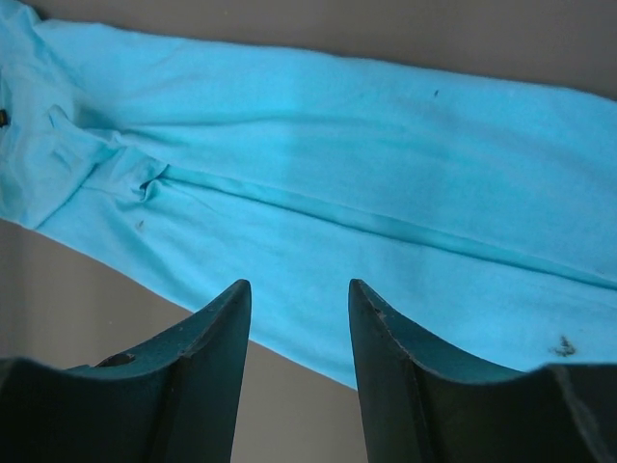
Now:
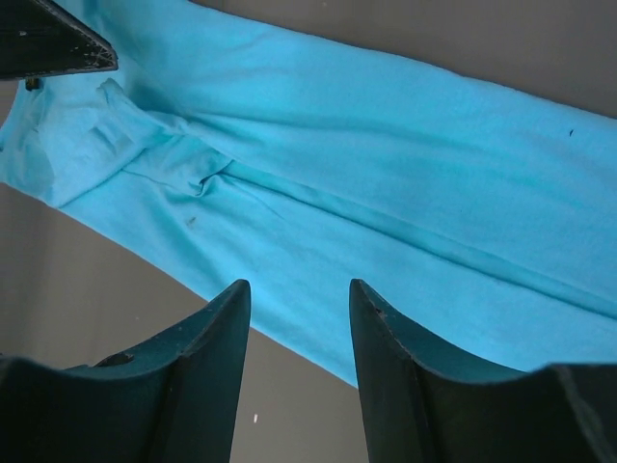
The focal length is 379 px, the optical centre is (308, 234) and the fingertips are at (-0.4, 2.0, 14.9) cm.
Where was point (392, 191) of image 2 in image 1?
[299, 171]
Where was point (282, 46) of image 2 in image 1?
[194, 55]
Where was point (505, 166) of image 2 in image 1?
[388, 133]
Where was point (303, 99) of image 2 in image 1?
[215, 100]
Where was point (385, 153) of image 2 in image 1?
[288, 138]
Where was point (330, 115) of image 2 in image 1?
[239, 110]
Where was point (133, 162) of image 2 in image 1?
[88, 178]
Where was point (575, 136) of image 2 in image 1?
[440, 96]
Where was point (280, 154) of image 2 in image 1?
[203, 153]
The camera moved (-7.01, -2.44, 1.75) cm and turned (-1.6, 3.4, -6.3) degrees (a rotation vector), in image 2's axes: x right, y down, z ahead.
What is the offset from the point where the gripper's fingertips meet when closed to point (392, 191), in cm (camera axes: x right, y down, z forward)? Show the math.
Same point in image 1: (299, 171)
Lens distortion: small
With the camera's turn undone = (299, 171) rotated by (1.6, -3.4, 6.3) degrees = (284, 158)
Shift in x = 284 − 392 = -108 px
Pixels from centre = 284 − 308 = -24 px
Depth = (focal length × move right − pixels from centre × move ahead) ÷ shift = (379 × (-7.01) − (-24) × 1.75) ÷ (-108) = (-2656.79 − (-42)) ÷ (-108) = -2614.79 ÷ (-108) = 24.2 cm
Right of the camera = (x − centre x) × depth ÷ focal length = (392 − 308) × 24.2 ÷ 379 = 5.4 cm
Down from the camera = (y − centre y) × depth ÷ focal length = (191 − 234) × 24.2 ÷ 379 = -2.7 cm
Offset = (right, down, depth) − fingertips = (5.4, -2.7, 24.2) − (-0.4, 2.0, 14.9) = (5.8, -4.7, 9.3) cm
Between the fingers? no
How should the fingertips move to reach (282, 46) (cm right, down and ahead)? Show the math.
Same point in image 1: (194, 55)
Lens distortion: small
With the camera's turn undone = (194, 55) rotated by (1.6, -3.4, 6.3) degrees = (189, 25)
Shift in x = 189 − 282 = -93 px
Pixels from centre = 189 − 308 = -119 px
Depth = (focal length × move right − pixels from centre × move ahead) ÷ shift = (379 × (-7.01) − (-119) × 1.75) ÷ (-93) = (-2656.79 − (-208.25)) ÷ (-93) = -2448.54 ÷ (-93) = 26.3 cm
Right of the camera ≈ -1.8 cm
Down from the camera ≈ -13.2 cm
Offset = (right, down, depth) − fingertips = (-1.8, -13.2, 26.3) − (-0.4, 2.0, 14.9) = (-1.4, -15.2, 11.4) cm
Between the fingers? no
